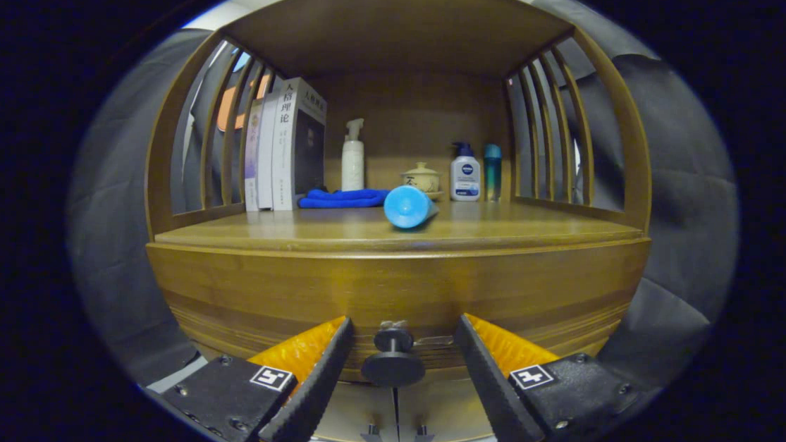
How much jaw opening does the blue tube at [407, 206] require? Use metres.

About 0.033 metres

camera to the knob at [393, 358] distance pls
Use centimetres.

About 10.2 centimetres

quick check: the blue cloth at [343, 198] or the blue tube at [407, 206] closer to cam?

The blue tube

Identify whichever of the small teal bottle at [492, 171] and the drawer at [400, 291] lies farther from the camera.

The small teal bottle

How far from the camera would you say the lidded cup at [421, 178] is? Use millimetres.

About 392 millimetres

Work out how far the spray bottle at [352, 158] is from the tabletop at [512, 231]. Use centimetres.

About 35.3 centimetres

